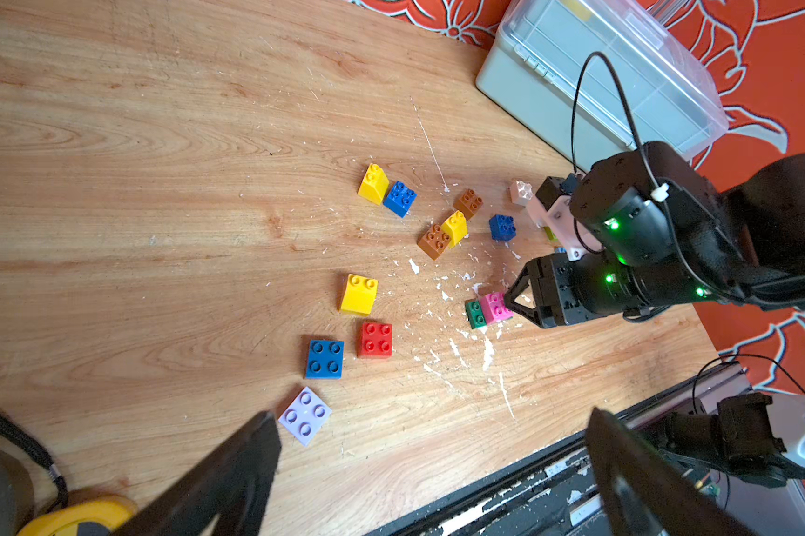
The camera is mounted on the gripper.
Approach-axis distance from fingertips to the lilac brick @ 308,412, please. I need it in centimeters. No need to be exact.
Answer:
12cm from the fingertips.
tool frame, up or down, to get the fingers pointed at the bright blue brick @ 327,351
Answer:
The gripper should go down.
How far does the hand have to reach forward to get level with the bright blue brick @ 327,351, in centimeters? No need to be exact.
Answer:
16cm forward.
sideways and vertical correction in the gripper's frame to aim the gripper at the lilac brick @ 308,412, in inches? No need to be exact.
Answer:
Shift 4in to the left and 6in down.
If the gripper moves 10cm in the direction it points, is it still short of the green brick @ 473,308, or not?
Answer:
Yes
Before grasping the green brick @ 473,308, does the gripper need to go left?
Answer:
No
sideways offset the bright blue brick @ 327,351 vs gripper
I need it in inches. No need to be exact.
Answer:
Should be 4in to the left.
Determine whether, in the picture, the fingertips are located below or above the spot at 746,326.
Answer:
The fingertips appear below the spot at 746,326 in the picture.
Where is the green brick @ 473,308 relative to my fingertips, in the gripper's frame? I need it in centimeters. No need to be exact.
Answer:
Go 6cm to the right, 15cm down and 26cm forward.
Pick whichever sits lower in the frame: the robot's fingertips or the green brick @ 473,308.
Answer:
The robot's fingertips are lower in the frame.
